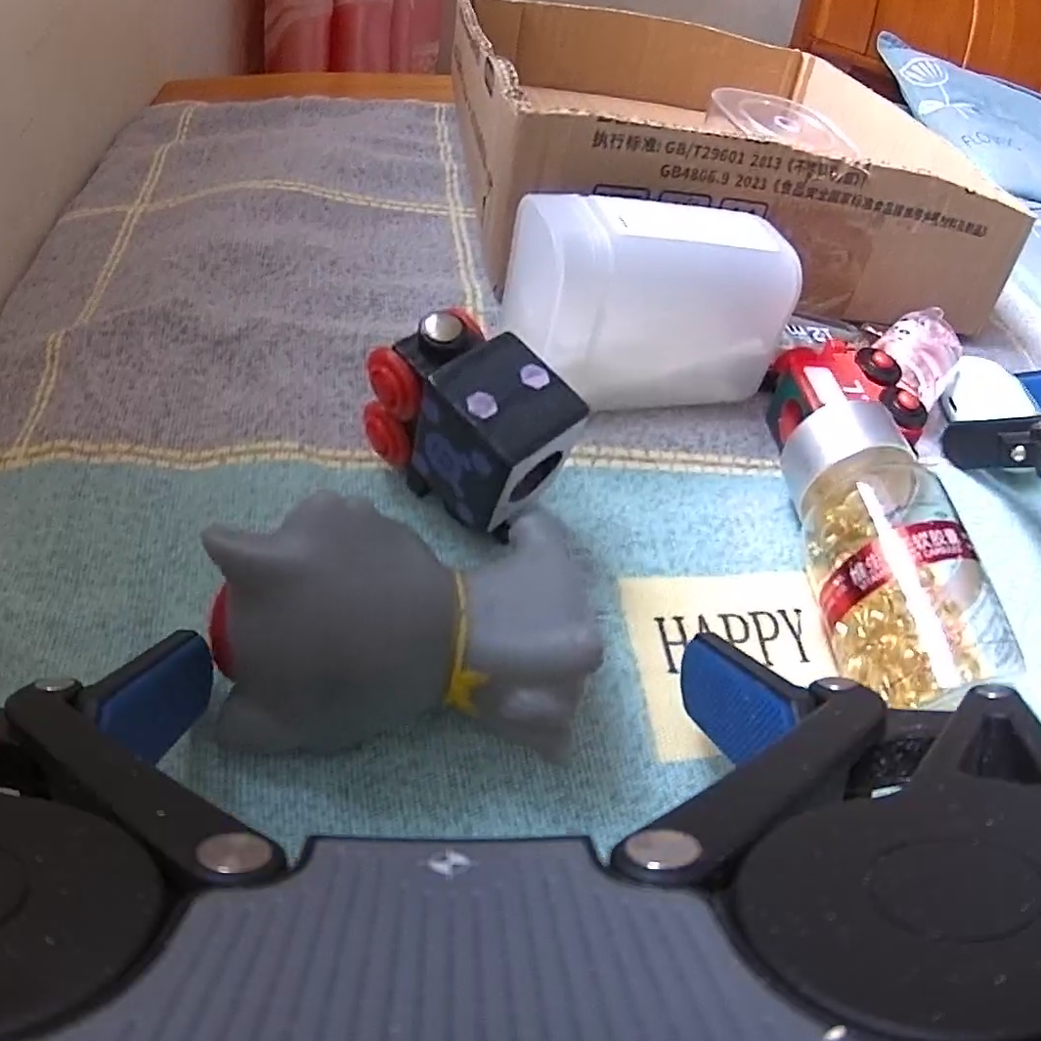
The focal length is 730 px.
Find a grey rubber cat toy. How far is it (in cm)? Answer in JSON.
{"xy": [399, 641], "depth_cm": 13.0}
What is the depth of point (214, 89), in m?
0.43
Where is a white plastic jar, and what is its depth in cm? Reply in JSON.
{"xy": [653, 319], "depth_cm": 20.0}
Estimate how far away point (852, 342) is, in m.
0.27
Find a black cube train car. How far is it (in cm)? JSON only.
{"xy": [492, 436], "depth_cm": 15.9}
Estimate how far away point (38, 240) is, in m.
0.28
